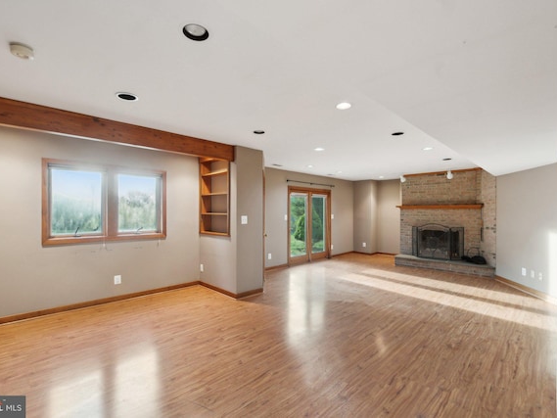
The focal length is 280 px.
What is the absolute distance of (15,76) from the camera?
2.16 metres

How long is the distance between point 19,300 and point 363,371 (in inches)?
165

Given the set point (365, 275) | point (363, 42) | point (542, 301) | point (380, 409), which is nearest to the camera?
point (363, 42)

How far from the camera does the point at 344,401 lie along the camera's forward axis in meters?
2.13

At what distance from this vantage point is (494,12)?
4.00 ft

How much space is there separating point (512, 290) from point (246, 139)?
559 centimetres

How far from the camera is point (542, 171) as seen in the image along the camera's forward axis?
490cm

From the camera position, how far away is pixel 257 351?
285 centimetres

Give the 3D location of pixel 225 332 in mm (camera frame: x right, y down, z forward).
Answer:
(-640, 1481, 3302)

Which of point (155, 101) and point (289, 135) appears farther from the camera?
point (289, 135)

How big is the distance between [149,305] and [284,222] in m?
3.94

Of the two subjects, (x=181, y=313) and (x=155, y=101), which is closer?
(x=155, y=101)

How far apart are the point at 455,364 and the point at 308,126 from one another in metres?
2.93

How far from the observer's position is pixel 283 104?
8.91 feet

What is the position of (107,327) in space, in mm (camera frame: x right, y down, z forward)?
(-2122, 1463, 3357)

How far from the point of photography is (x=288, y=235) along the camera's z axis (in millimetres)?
7417

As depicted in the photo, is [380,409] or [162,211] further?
[162,211]

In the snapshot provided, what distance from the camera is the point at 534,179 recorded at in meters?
5.08

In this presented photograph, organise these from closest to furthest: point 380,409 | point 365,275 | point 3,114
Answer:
1. point 380,409
2. point 3,114
3. point 365,275

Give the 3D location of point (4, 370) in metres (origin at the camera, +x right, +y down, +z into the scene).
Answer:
(-2.46, 1.45, 2.41)

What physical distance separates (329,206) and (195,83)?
671 centimetres

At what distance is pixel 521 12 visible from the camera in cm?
122

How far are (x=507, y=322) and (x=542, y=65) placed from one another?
346 centimetres
